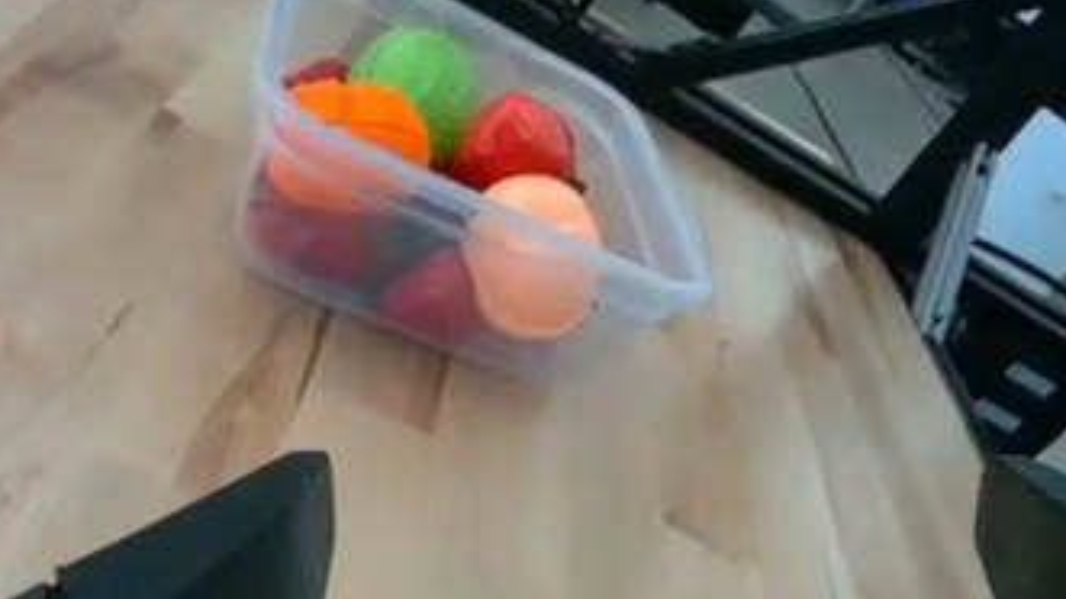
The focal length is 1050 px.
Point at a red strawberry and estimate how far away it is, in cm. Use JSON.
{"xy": [433, 304], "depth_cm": 33.0}
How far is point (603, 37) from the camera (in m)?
0.684
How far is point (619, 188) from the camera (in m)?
0.428
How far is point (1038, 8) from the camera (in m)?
0.706
